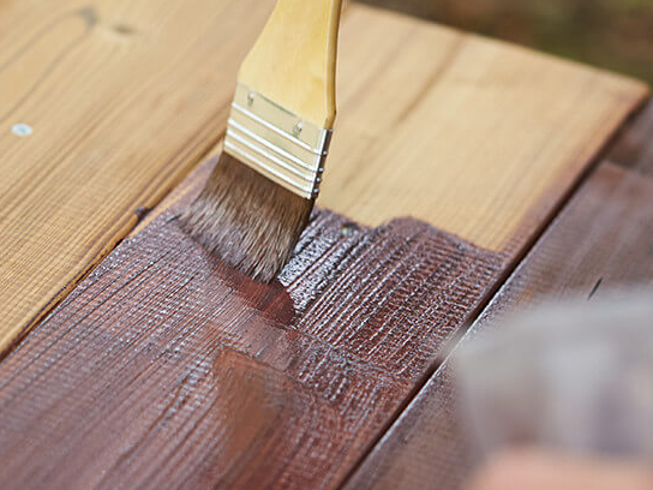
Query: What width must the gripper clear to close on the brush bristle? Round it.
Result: 4 cm.
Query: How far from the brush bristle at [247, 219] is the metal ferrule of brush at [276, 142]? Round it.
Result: 3 cm.
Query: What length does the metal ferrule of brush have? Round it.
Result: 4 cm.
